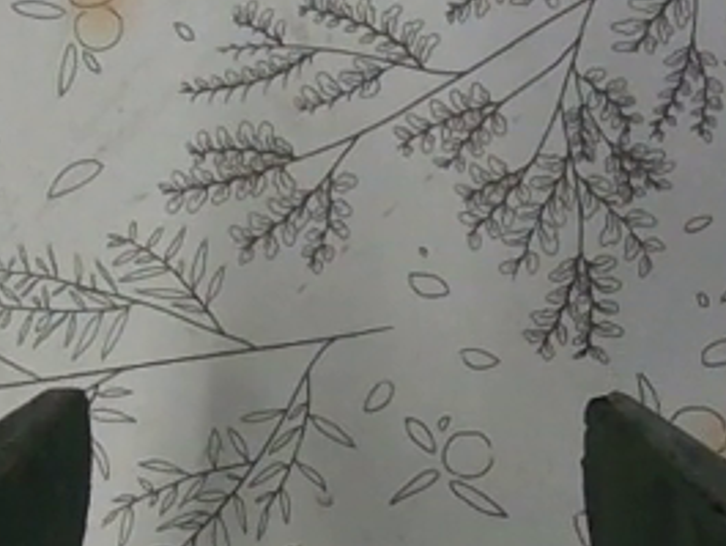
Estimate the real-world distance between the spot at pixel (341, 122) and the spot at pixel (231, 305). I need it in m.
0.038 m
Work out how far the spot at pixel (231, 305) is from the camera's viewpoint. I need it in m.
About 0.209 m.
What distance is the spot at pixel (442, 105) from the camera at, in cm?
About 20.9 cm.
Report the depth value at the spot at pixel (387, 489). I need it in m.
About 0.198 m from the camera.
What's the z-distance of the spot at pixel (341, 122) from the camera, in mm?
Approximately 212 mm.
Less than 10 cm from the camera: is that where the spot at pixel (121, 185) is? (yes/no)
no
